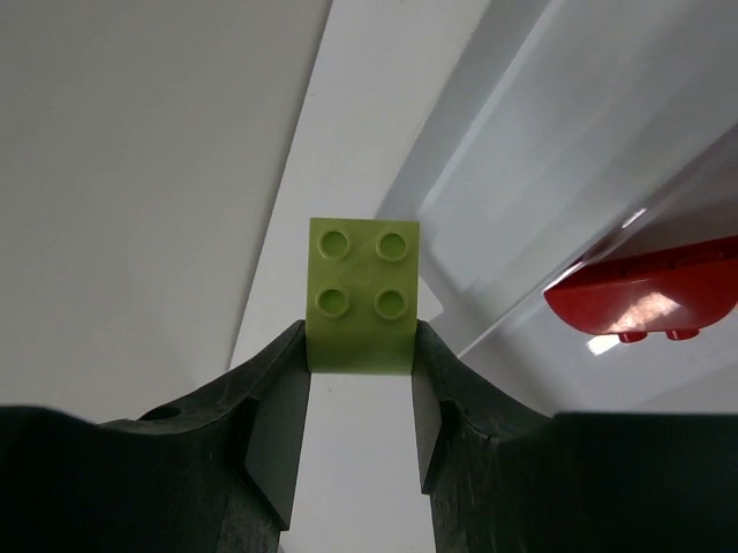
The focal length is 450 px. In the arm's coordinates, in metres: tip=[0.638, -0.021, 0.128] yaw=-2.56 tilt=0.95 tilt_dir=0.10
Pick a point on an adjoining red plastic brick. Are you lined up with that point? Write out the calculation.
Adjoining red plastic brick: pixel (677, 290)
Going straight down, the gripper lands at: (535, 252)
Error right in the image ≈ 0.065 m
Error up in the image ≈ 0.019 m, ignoring height (the point only appears below the landing spot because of the viewpoint)
Image right, in the arm's axes = (cos(yaw), sin(yaw)) = (cos(-2.56), sin(-2.56)) = (-0.836, -0.549)
Image up, in the arm's axes = (-sin(yaw), cos(yaw)) = (0.549, -0.836)
Move = error right * image right + error up * image up = 0.065 * (-0.836, -0.549) + 0.019 * (0.549, -0.836) = (-0.044, -0.052) m
Goal = tip + move = (0.638, -0.021) + (-0.044, -0.052) = (0.594, -0.073) m
Distance to move = sqrt((-0.044)^2 + (-0.052)^2) = 0.068 m
Lined up (within 0.02 m)? 0.068 >= 0.02, so no
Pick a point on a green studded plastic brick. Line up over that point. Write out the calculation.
Green studded plastic brick: pixel (362, 265)
Going straight down, the gripper lands at: (535, 252)
Error right in the image ≈ 0.007 m, ignoring height (the point only appears left of the landing spot because of the viewpoint)
Error up in the image ≈ 0.028 m, ignoring height (the point only appears below the landing spot because of the viewpoint)
Image right, in the arm's axes = (cos(yaw), sin(yaw)) = (cos(-2.56), sin(-2.56)) = (-0.836, -0.549)
Image up, in the arm's axes = (-sin(yaw), cos(yaw)) = (0.549, -0.836)
Move = error right * image right + error up * image up = 0.007 * (-0.836, -0.549) + 0.028 * (0.549, -0.836) = (0.010, -0.027) m
Goal = tip + move = (0.638, -0.021) + (0.010, -0.027) = (0.648, -0.048) m
Distance to move = sqrt(0.010^2 + (-0.027)^2) = 0.029 m
Already lined up (within 0.02 m)? 0.029 >= 0.02, so no
